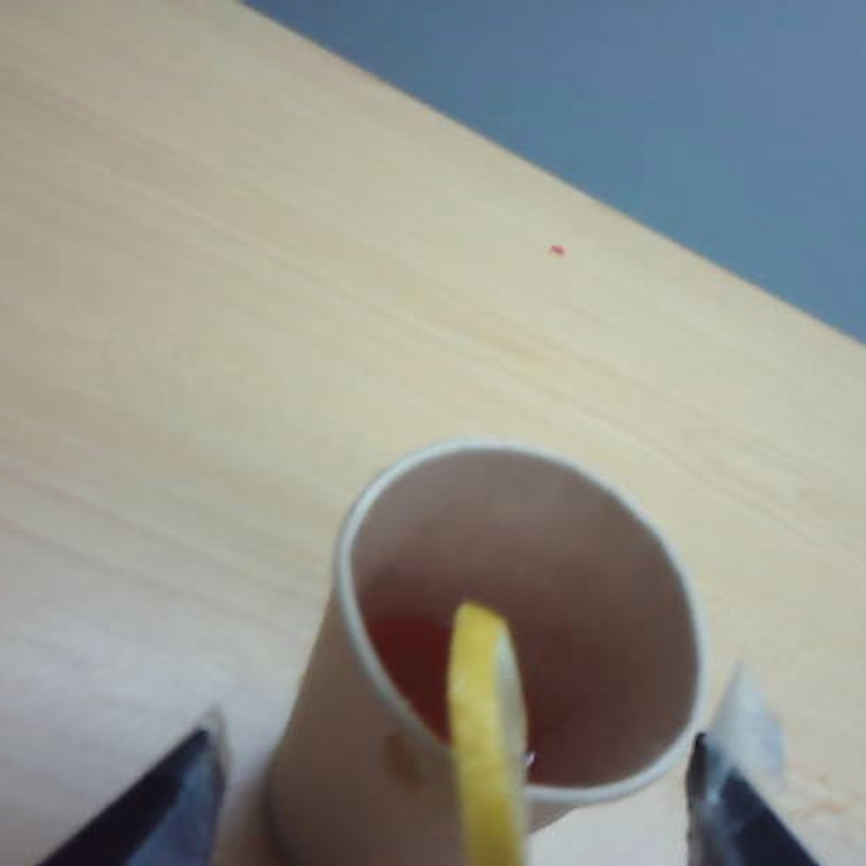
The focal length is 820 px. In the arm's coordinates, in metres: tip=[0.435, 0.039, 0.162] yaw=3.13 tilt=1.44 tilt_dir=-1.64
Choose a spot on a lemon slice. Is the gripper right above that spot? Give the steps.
Lemon slice: pixel (488, 711)
Spot straight below the gripper: (434, 784)
Error right in the image ~ 0.005 m
Error up in the image ~ 0.009 m
Image right, in the arm's axes = (cos(yaw), sin(yaw)) = (cos(3.13), sin(3.13)) = (-1.000, 0.012)
Image up, in the arm's axes = (-sin(yaw), cos(yaw)) = (-0.012, -1.000)
Move = error right * image right + error up * image up = 0.005 * (-1.000, 0.012) + 0.009 * (-0.012, -1.000) = (-0.005, -0.009) m
New position = tip + move = (0.435, 0.039) + (-0.005, -0.009) = (0.430, 0.030) m
Distance to move = sqrt((-0.005)**2 + (-0.009)**2) = 0.010 m
Lined up (within 0.02 m)? 0.010 < 0.02, so yes
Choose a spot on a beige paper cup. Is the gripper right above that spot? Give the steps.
Beige paper cup: pixel (500, 524)
Spot straight below the gripper: (434, 784)
Error right in the image ~ 0.017 m
Error up in the image ~ 0.081 m
Image right, in the arm's axes = (cos(yaw), sin(yaw)) = (cos(3.13), sin(3.13)) = (-1.000, 0.012)
Image up, in the arm's axes = (-sin(yaw), cos(yaw)) = (-0.012, -1.000)
Move = error right * image right + error up * image up = 0.017 * (-1.000, 0.012) + 0.081 * (-0.012, -1.000) = (-0.018, -0.081) m
New position = tip + move = (0.435, 0.039) + (-0.018, -0.081) = (0.417, -0.042) m
Distance to move = sqrt((-0.018)**2 + (-0.081)**2) = 0.083 m
Lined up (within 0.02 m)? 0.083 >= 0.02, so no
